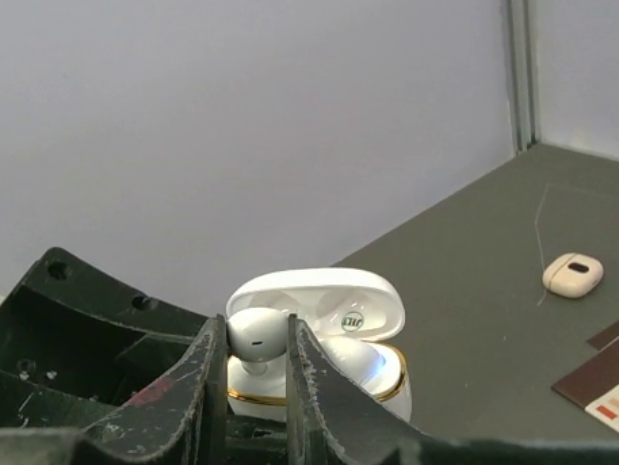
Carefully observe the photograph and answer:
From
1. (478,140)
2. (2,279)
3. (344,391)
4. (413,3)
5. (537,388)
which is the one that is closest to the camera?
(344,391)

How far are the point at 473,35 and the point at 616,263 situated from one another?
369 millimetres

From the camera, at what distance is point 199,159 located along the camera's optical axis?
612 mm

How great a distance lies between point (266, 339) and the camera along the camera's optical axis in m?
0.138

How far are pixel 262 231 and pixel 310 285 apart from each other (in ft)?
1.776

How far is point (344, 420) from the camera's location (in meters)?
0.080

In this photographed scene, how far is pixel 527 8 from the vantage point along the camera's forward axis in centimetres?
75.7

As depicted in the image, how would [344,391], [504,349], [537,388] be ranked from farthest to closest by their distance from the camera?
1. [504,349]
2. [537,388]
3. [344,391]

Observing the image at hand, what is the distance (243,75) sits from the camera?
1.989ft

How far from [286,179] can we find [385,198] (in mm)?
166

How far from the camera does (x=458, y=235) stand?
67.7 cm

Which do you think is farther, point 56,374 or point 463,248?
point 463,248

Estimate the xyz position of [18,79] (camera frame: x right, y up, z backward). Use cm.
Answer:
(-27.8, 14.6, -49.4)

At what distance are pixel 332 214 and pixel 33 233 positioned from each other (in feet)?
1.230

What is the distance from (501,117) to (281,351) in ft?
2.561

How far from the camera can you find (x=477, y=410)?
0.454 meters

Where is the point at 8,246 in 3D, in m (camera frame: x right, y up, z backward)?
(-0.316, -0.014, -0.536)

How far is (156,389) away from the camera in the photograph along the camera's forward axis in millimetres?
91

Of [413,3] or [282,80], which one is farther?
[413,3]

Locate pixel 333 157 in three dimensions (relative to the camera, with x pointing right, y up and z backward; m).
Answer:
(0.031, 0.097, -0.704)

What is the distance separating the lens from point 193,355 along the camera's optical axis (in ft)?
0.363

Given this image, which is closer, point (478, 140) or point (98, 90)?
point (98, 90)

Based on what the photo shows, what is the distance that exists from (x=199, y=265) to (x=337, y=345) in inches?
20.75
